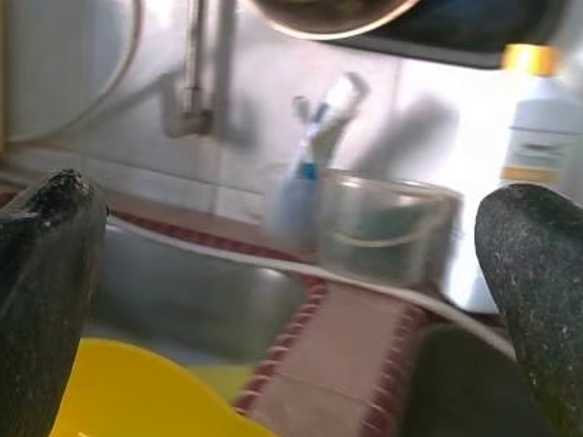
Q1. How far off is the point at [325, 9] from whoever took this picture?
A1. 51.3 cm

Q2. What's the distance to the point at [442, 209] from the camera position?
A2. 50.1 cm

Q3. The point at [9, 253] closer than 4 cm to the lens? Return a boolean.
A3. false

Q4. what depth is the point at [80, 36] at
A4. 66.9 cm

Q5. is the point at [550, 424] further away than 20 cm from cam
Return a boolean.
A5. false

